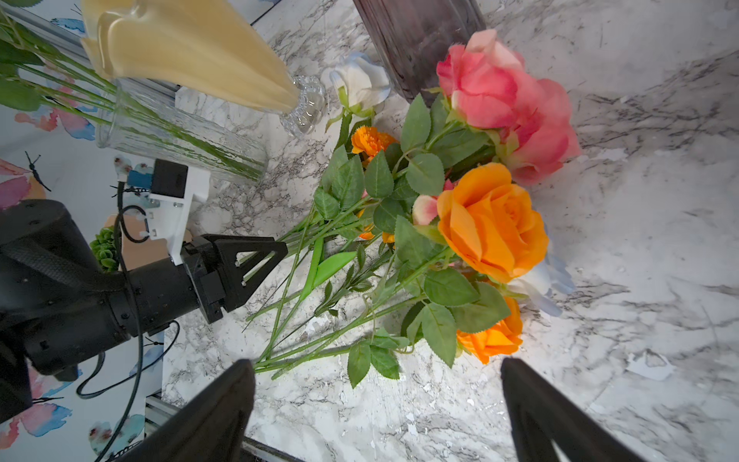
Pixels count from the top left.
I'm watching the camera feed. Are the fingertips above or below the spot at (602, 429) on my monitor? above
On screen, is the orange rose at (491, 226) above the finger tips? yes
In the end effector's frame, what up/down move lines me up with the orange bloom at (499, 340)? 0.080 m down
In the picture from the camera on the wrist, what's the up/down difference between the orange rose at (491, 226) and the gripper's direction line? 0.019 m up
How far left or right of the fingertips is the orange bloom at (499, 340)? 0.101 m right
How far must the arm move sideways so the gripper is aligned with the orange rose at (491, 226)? 0.071 m right
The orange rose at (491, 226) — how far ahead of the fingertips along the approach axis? approx. 0.078 m
